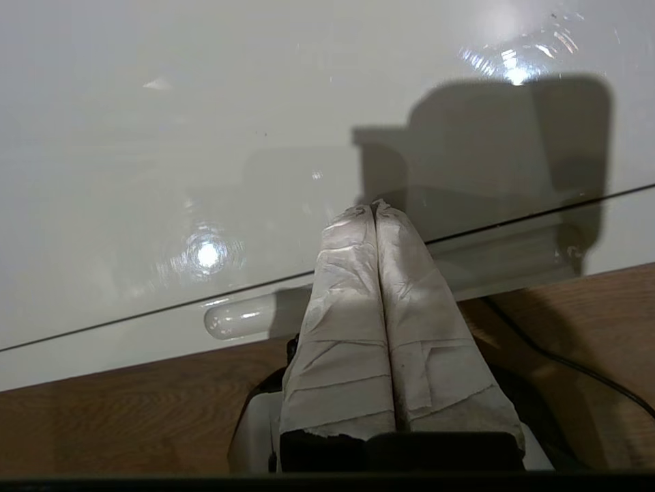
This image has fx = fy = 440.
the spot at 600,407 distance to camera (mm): 720
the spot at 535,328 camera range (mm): 727
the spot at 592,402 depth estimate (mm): 723
